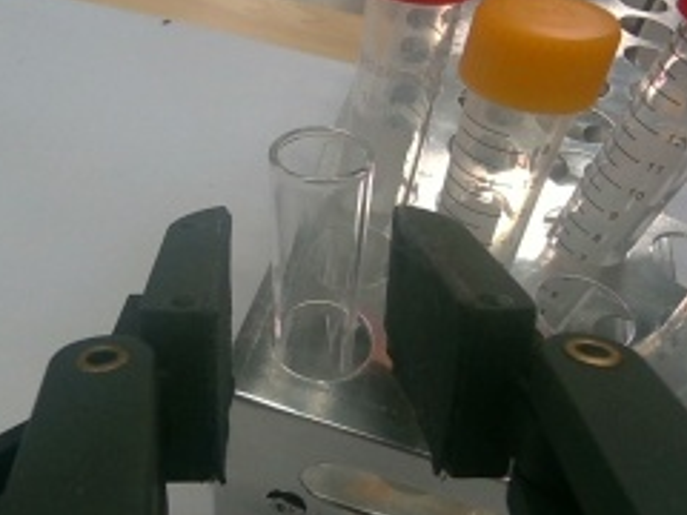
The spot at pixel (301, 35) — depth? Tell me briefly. Somewhere near 15.2 in.
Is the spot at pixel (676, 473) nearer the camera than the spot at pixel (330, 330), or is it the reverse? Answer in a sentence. It looks like the spot at pixel (676, 473) is nearer.
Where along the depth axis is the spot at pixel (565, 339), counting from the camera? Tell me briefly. Close to 3.1 in.
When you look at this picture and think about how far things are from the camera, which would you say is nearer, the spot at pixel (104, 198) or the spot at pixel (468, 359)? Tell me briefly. The spot at pixel (468, 359).
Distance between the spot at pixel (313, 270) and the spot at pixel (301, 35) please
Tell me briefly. Around 13.1 in.
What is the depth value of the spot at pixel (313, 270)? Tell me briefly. Approximately 3.3 in.
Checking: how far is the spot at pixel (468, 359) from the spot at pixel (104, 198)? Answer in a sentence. It comes to 7.7 in.
